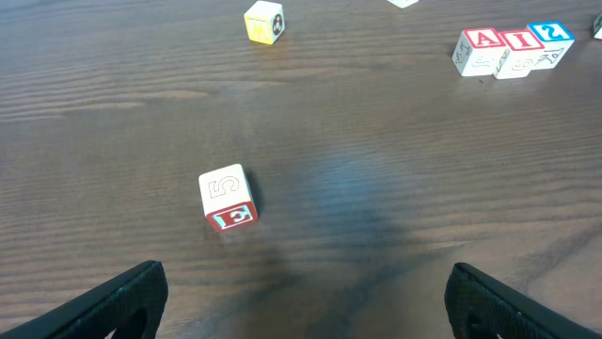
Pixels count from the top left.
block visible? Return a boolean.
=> true
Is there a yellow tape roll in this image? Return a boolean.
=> false
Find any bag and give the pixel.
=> no bag in view
